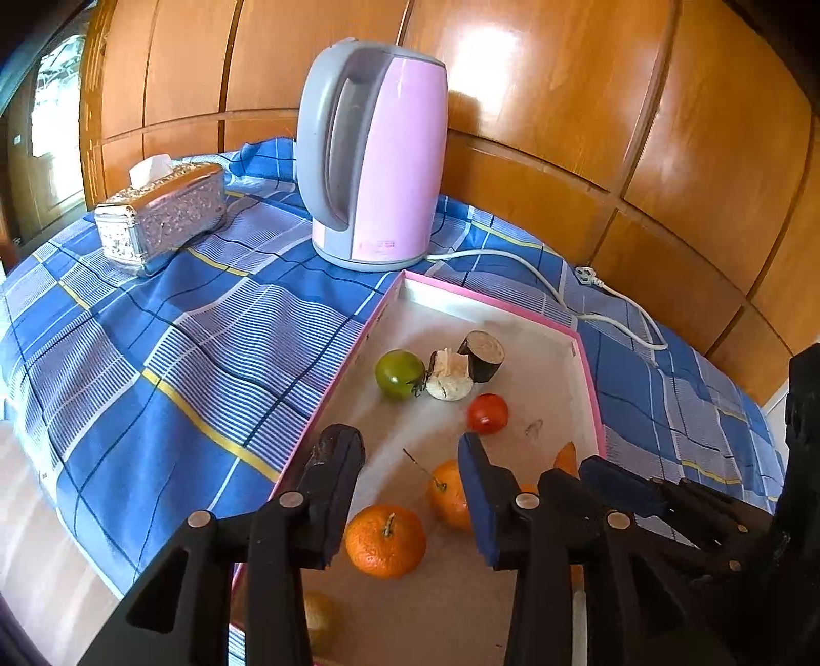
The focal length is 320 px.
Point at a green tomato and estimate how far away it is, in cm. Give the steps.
Position in the image: (400, 374)
Edge pixels: (374, 367), (422, 381)
Span in the image = √((422 - 374)² + (381 - 367)²) = 50 px
Real span ≈ 3.2 cm
Distance from the camera = focal length · real span / span in the image = 320 · 3.2 / 50 = 20.5 cm
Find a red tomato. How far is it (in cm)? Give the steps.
Position in the image: (487, 414)
Edge pixels: (466, 414), (509, 414)
Span in the image = 509 - 466 = 43 px
Real span ≈ 2.9 cm
Distance from the camera = focal length · real span / span in the image = 320 · 2.9 / 43 = 21.6 cm
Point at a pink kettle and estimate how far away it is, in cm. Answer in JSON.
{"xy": [371, 153], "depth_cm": 23.6}
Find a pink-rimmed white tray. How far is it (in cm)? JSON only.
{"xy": [547, 367], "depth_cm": 27.3}
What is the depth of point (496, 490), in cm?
8.1
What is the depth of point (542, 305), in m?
0.325
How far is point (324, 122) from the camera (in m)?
0.177
